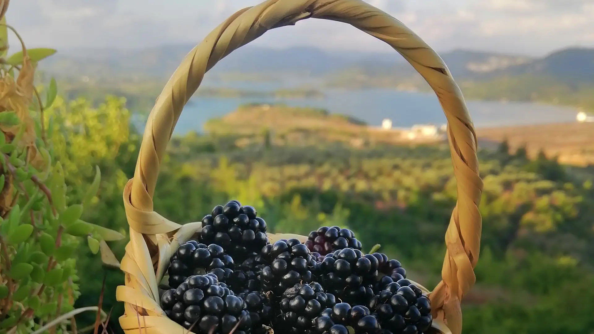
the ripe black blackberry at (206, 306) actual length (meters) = 0.024
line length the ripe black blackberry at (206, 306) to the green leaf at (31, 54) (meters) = 0.082
